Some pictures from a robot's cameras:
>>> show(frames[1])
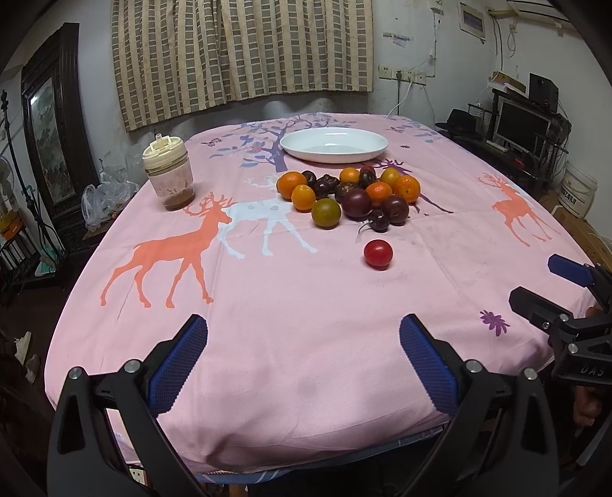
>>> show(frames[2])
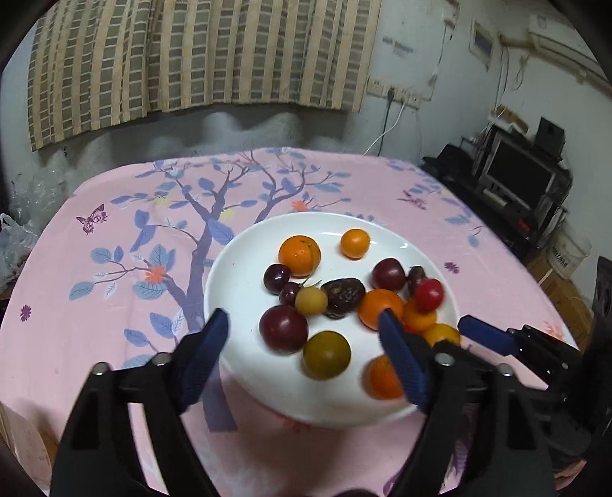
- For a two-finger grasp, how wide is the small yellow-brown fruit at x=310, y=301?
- 1.1 in.
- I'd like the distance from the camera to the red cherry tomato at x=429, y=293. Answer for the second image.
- 7.0 in.
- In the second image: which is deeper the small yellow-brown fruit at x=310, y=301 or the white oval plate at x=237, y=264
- The white oval plate.
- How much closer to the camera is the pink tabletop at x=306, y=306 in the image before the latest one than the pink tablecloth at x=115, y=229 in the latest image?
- 1.8 in.
